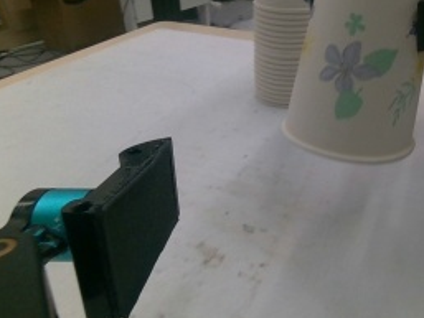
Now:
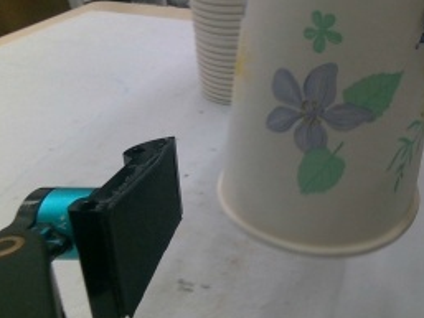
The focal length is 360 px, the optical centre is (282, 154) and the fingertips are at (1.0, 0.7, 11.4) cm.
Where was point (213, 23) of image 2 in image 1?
[271, 40]
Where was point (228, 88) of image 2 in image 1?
[279, 92]
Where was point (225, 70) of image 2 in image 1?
[278, 77]
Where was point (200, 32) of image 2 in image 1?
[260, 46]
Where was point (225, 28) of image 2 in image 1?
[280, 44]
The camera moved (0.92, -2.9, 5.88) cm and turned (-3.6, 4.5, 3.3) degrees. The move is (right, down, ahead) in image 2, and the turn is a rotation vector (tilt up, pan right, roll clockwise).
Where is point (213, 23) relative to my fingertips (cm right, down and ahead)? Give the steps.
Same point in image 1: (271, 40)
Lens distortion: small
Without the rotation = (271, 40) rotated by (3.6, -4.5, -3.3) degrees = (235, 15)
Shift in x = 235 − 213 = 22 px
Pixels from centre = 235 − 282 = -47 px
Depth = (focal length × move right − pixels from centre × move ahead) / shift = (360 × 0.92 − (-47) × 5.88) / 22 = (331.2 − (-276.36)) / 22 = 607.56 / 22 = 27.6 cm
Right of the camera = (x − centre x) × depth / focal length = (213 − 282) × 27.6 / 360 = -5.3 cm
Down from the camera = (y − centre y) × depth / focal length = (23 − 154) × 27.6 / 360 = -10.0 cm
Offset = (right, down, depth) − fingertips = (-5.3, -10.0, 27.6) − (1.0, 0.7, 11.4) = (-6.3, -10.7, 16.2) cm
Between the fingers? no
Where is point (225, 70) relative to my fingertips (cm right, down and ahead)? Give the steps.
Same point in image 1: (278, 77)
Lens distortion: small
Without the rotation = (278, 77) rotated by (3.6, -4.5, -3.3) degrees = (244, 54)
Shift in x = 244 − 225 = 19 px
Pixels from centre = 244 − 282 = -38 px
Depth = (focal length × move right − pixels from centre × move ahead) / shift = (360 × 0.92 − (-38) × 5.88) / 19 = (331.2 − (-223.44)) / 19 = 554.64 / 19 = 29.2 cm
Right of the camera = (x − centre x) × depth / focal length = (225 − 282) × 29.2 / 360 = -4.6 cm
Down from the camera = (y − centre y) × depth / focal length = (70 − 154) × 29.2 / 360 = -6.8 cm
Offset = (right, down, depth) − fingertips = (-4.6, -6.8, 29.2) − (1.0, 0.7, 11.4) = (-5.6, -7.5, 17.8) cm
Between the fingers? no
